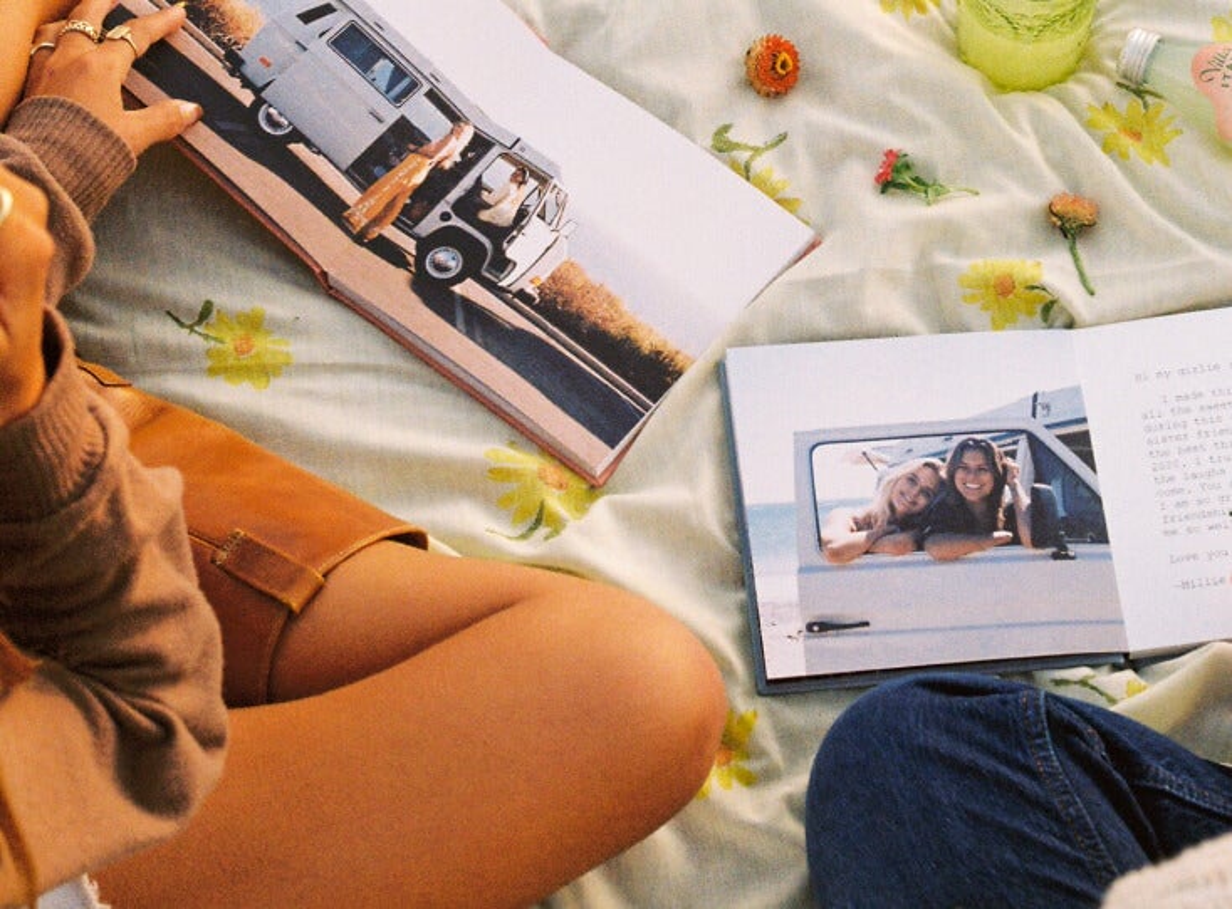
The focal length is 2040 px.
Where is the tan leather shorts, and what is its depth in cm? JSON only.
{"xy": [249, 525], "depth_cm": 112.0}
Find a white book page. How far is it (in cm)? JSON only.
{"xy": [840, 468], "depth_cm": 123.2}
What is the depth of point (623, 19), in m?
1.362
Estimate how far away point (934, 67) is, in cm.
133.8
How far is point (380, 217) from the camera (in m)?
1.280
